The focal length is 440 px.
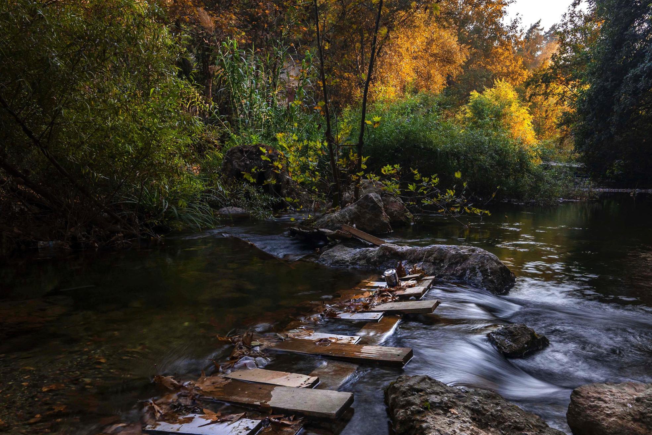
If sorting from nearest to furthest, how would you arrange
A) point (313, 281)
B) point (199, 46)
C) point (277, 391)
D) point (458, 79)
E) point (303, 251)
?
point (277, 391)
point (313, 281)
point (303, 251)
point (199, 46)
point (458, 79)

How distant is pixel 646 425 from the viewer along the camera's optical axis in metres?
1.82

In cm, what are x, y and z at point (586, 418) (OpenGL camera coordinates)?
(131, -101, -199)

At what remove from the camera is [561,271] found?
20.5 feet

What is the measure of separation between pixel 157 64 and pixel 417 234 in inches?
230

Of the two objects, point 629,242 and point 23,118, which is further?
point 629,242

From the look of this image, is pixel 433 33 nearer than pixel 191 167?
No

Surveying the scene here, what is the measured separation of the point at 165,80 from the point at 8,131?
2.19 metres

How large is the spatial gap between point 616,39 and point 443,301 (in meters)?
20.9

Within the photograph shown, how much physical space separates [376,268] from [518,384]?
3.53 m

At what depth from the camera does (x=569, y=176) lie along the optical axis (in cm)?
2151

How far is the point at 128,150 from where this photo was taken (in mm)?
6841

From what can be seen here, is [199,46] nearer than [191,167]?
No

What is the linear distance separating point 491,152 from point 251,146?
818cm

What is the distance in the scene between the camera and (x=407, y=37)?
24.5m

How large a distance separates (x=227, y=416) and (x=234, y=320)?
187 centimetres

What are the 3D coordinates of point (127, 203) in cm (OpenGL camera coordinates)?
(-357, 21, -851)

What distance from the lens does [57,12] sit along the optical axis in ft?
18.7

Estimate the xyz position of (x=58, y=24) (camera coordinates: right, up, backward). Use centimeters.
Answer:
(-304, 218, -564)

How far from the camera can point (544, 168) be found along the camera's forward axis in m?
19.4

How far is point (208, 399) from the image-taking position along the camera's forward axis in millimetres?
2582

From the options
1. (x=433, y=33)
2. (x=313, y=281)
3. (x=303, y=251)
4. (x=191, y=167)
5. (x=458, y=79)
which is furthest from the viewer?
(x=458, y=79)

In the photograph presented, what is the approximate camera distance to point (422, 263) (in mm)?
6134
